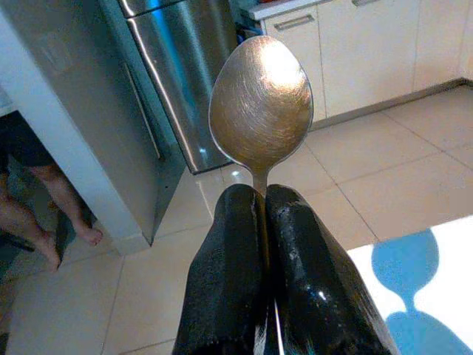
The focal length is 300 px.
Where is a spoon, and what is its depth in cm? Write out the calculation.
Pixel: (260, 103)
Edges: (227, 156), (294, 56)
Span in the image = √((294 - 227)² + (156 - 56)²) = 120 px
Physical span ≈ 5.3 cm
Distance = focal length · physical span / span in the image = 300 · 5.3 / 120 = 13.2 cm
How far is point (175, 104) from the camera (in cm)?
131.7
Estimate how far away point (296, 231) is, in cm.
6.8
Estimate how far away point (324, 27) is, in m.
1.229
